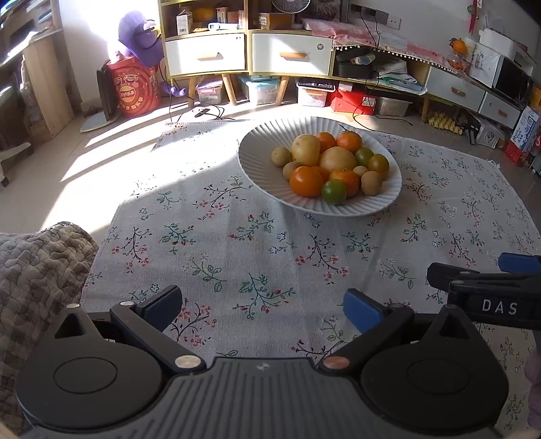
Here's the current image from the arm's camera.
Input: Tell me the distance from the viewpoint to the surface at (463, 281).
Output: 10.9cm
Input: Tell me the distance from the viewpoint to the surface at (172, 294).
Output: 12.0cm
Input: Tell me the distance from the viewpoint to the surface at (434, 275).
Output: 14.5cm
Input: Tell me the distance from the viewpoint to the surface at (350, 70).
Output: 92.9cm
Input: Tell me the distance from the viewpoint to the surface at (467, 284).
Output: 10.5cm
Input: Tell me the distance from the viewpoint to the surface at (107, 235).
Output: 25.2cm
